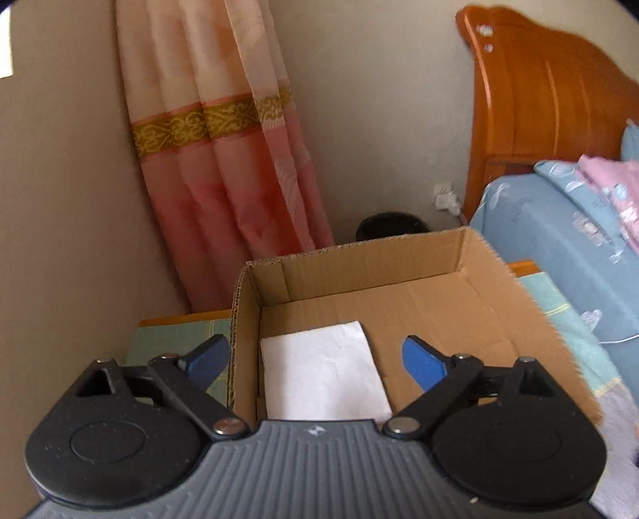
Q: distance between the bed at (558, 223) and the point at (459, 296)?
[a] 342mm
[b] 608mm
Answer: [b]
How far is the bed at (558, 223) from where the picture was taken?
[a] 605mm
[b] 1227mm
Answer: [a]
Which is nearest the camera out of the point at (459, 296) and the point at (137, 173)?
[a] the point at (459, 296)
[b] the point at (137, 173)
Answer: [a]
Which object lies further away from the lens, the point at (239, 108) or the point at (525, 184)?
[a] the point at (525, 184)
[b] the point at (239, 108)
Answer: [a]
